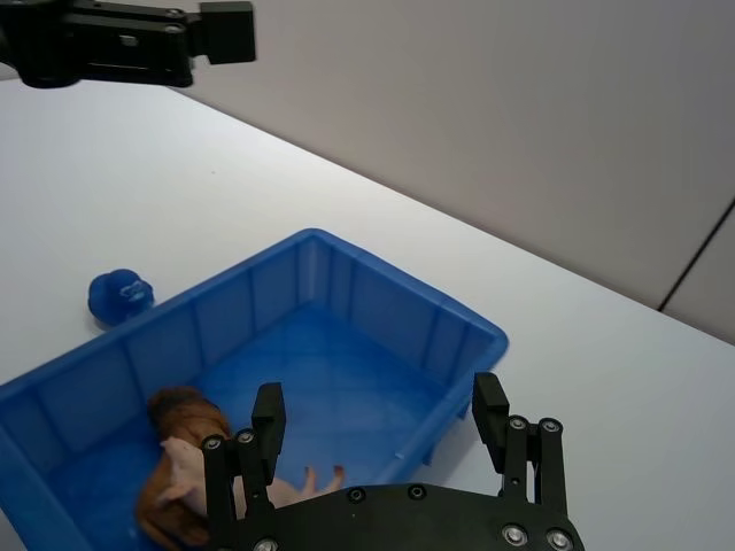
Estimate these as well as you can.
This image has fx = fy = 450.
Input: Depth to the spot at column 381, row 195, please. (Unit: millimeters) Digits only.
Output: 557
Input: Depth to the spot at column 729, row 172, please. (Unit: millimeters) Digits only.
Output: 366
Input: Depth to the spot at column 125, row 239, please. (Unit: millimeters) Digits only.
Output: 446
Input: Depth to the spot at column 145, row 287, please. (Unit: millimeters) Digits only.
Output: 347
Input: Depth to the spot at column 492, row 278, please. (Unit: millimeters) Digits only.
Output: 453
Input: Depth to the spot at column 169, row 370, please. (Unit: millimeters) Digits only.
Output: 294
